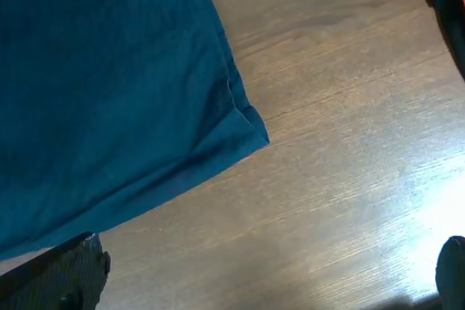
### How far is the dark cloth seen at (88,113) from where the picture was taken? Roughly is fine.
About 39cm.

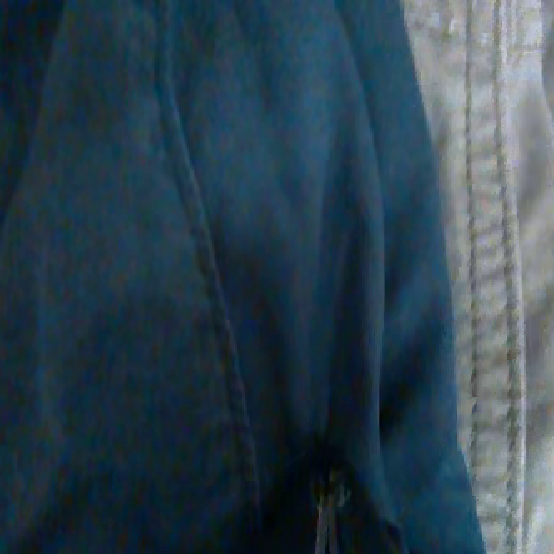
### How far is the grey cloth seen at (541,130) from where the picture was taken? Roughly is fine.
About 13cm.

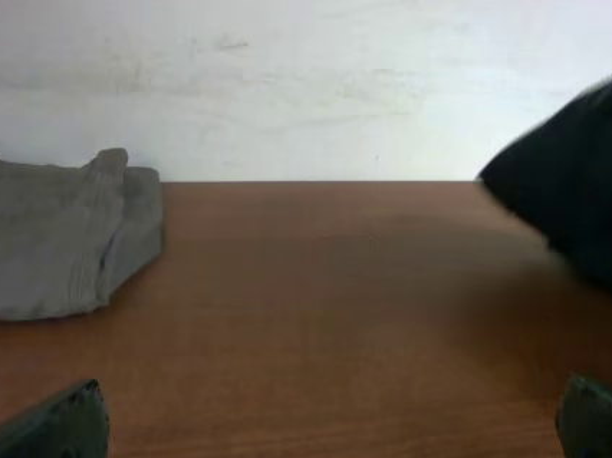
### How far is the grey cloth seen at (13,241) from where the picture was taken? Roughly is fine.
About 42cm.

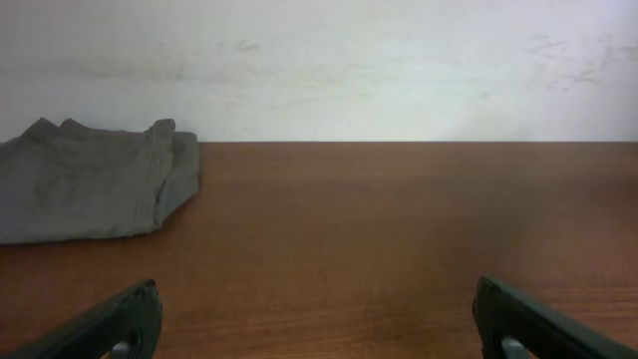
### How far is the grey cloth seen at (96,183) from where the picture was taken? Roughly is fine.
About 42cm.

